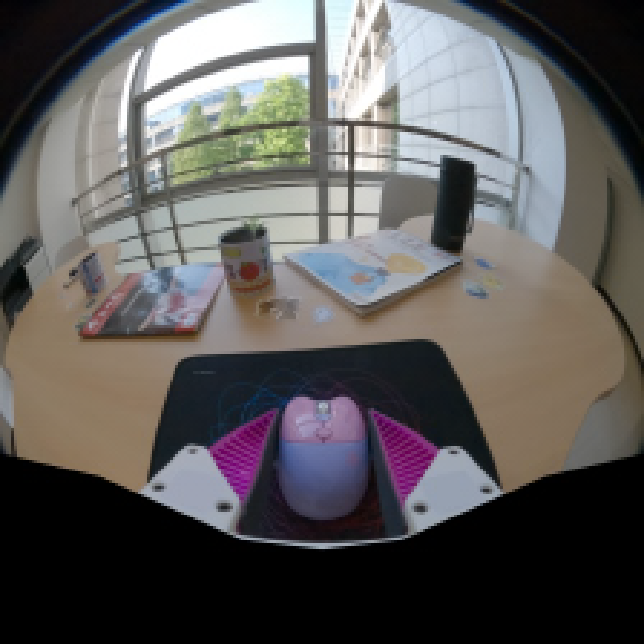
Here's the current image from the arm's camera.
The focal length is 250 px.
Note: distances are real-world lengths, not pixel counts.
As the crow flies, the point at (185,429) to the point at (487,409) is 12 in.
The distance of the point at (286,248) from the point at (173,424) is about 67 in.
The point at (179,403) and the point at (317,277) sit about 10 in from each other.
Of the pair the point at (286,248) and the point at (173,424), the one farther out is the point at (286,248).
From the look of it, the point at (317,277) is 15 in from the camera.
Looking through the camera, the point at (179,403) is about 8 in away.
